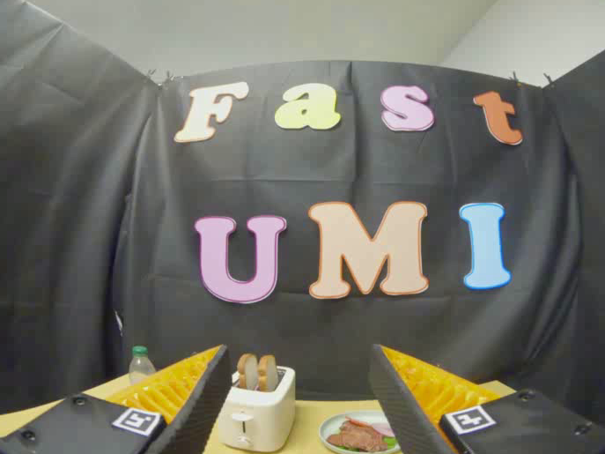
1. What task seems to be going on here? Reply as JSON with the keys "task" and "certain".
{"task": "possibly handling food or breakfast items on a table", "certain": false}
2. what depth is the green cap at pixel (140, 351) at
~18.3 inches
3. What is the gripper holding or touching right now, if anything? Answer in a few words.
Nothing; the gripper is empty.
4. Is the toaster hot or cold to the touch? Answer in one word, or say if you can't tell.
Unknown
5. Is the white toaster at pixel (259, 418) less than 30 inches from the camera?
Yes
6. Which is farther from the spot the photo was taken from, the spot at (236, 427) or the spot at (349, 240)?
The spot at (349, 240)
